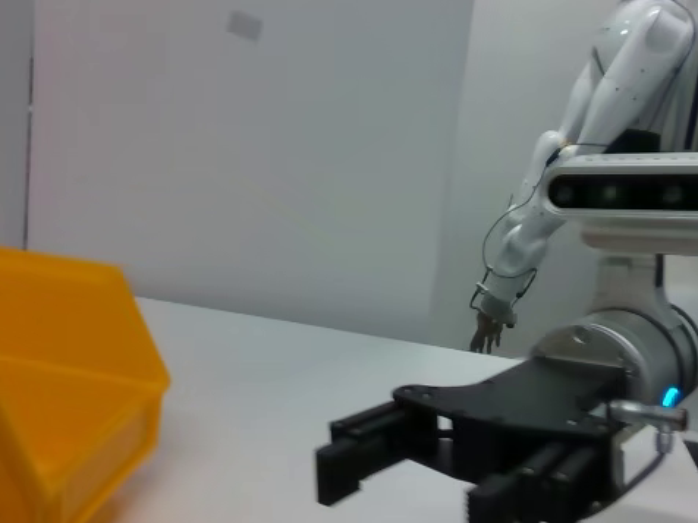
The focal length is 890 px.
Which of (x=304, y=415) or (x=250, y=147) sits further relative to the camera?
(x=250, y=147)

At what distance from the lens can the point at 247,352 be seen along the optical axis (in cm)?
72.6

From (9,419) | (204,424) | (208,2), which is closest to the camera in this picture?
(9,419)

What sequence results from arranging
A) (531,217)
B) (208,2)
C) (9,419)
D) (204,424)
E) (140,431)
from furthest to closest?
(531,217)
(208,2)
(204,424)
(140,431)
(9,419)

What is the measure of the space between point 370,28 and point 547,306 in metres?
1.842

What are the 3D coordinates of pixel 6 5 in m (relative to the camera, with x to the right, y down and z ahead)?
(-0.302, -0.227, 0.785)

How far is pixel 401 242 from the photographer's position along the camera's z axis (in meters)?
0.823

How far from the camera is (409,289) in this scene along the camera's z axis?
832 millimetres

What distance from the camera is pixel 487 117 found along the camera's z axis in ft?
8.444

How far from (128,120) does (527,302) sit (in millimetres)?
1846

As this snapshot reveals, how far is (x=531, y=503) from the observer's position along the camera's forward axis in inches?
12.30

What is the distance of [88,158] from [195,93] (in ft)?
0.412

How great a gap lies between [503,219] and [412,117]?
1301mm

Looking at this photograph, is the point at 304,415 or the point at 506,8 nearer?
the point at 304,415

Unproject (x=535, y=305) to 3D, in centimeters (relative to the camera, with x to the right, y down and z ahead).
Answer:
(52.2, 12.3, 251.9)

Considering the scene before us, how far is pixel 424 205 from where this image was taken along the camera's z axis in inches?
31.99

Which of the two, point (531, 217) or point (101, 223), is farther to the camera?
point (531, 217)

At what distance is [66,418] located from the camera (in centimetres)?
48.9

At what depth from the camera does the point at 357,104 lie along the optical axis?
0.800 meters

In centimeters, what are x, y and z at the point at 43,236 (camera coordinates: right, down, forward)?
(-30.1, -2.5, 87.4)

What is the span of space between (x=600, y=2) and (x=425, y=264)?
188.4cm

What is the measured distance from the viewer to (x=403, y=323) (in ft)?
2.755

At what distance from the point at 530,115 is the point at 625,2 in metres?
0.634
